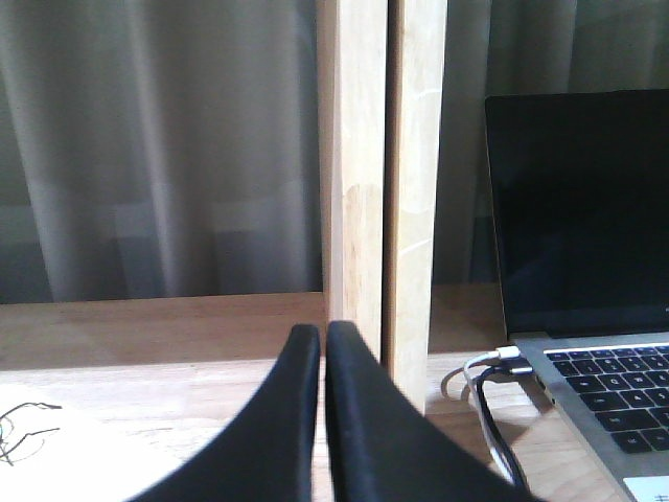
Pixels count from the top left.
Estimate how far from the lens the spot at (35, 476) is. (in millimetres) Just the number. 331
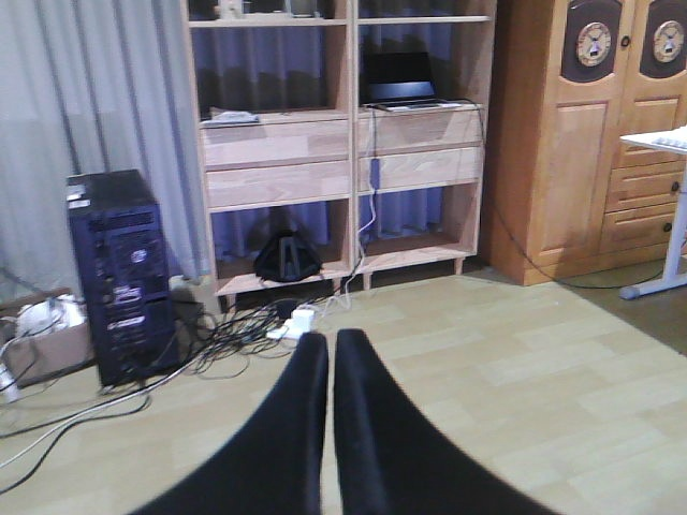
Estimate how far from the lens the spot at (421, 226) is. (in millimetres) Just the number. 2639
